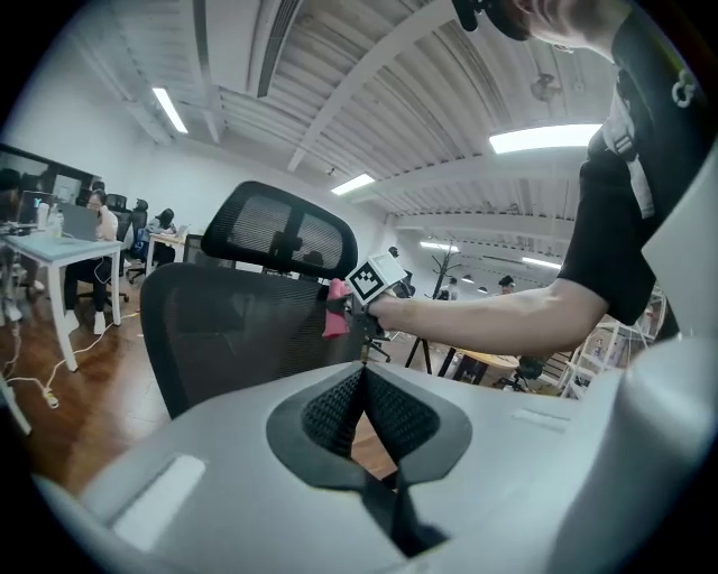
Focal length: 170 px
Input: What is the distance between the camera and the spot at 452,186? No need to be exact. Say it as you would aloud.
Output: Two hundred thirty-nine centimetres
Input: Give the pixel coordinates of the pink cloth.
Output: 334,325
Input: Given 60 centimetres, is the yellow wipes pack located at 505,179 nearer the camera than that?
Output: Not found
Input: Find any backrest and give the pixel.
Output: 247,335
Input: What is the true 3D distance from the spot at 252,323 to the spot at 362,161? No need to be exact. Say it as you would aloud.
Output: Three hundred seventeen centimetres
